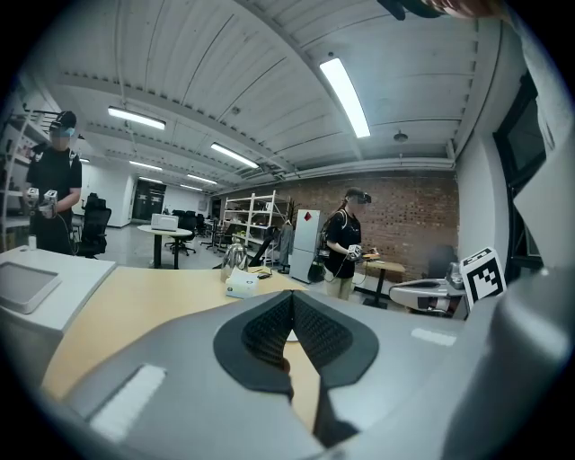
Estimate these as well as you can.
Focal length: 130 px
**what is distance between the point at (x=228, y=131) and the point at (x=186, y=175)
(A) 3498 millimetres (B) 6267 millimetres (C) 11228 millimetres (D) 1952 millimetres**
A

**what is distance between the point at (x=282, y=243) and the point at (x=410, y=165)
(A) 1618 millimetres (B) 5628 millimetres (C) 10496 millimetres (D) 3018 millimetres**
D

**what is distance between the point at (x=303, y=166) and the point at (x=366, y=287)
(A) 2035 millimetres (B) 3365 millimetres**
B

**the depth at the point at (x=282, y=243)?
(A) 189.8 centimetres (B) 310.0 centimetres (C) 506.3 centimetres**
B

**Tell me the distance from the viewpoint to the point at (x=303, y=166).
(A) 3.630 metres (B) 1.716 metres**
A

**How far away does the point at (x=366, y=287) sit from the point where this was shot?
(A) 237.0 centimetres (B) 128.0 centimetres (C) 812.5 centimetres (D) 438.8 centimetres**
A

